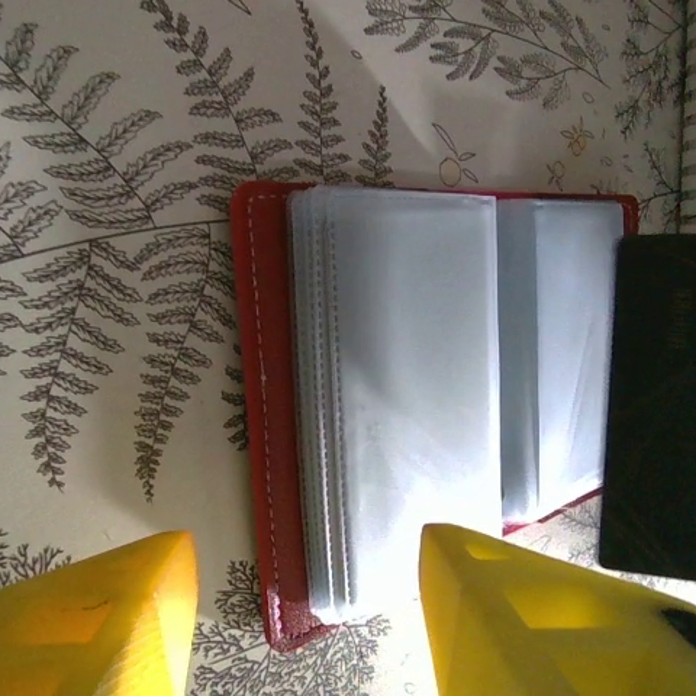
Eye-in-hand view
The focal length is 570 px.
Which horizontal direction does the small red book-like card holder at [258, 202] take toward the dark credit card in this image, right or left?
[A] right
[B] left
[A] right
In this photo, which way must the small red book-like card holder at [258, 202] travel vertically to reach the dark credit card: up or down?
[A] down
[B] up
[A] down
